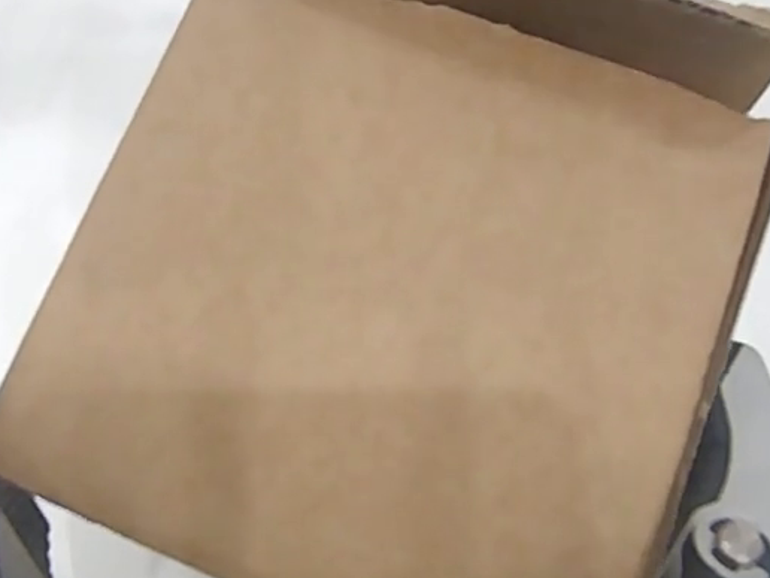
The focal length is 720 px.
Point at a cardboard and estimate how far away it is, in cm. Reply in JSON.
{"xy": [378, 336], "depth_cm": 9.2}
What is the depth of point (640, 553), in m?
0.085
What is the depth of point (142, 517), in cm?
8.6
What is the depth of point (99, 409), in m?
0.090
